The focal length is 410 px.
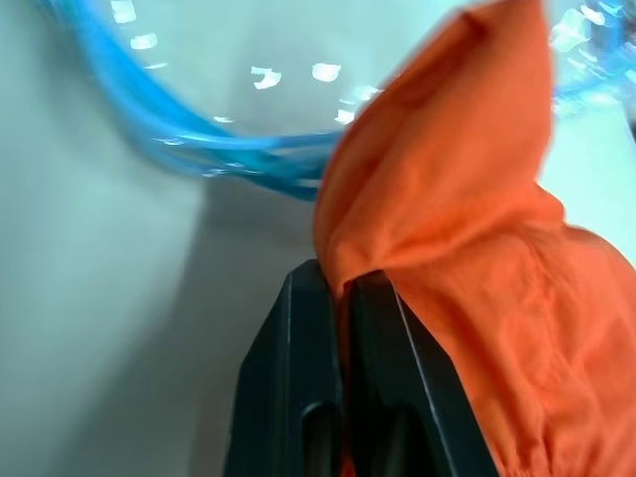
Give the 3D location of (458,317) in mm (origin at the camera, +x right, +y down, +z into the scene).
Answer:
(33, 19, 97)

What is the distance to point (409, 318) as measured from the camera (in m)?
0.069

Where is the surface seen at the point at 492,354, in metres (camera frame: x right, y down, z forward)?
(0.042, 0.028, 0.098)

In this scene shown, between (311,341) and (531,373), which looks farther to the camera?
(531,373)

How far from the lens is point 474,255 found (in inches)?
4.11

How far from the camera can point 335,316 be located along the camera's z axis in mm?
73

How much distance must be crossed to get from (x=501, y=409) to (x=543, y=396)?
19mm

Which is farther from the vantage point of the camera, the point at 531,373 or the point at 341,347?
the point at 531,373

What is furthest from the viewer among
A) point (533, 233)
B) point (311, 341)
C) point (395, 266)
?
point (533, 233)

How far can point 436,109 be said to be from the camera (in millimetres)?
82

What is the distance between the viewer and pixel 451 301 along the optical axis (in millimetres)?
97

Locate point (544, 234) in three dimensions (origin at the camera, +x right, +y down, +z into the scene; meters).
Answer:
(0.071, -0.001, 0.128)

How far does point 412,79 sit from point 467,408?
0.205 feet

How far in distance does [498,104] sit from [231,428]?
7.9 cm

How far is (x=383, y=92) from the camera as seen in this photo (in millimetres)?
87

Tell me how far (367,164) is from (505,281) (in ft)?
0.175

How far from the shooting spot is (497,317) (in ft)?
0.331

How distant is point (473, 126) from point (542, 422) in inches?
3.01

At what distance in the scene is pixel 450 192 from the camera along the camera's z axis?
0.089 m

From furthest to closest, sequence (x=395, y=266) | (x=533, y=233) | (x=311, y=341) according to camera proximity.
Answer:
(x=533, y=233) > (x=395, y=266) > (x=311, y=341)

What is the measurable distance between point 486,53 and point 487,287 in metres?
0.054

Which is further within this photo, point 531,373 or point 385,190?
point 531,373

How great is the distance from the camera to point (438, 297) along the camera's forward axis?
96mm
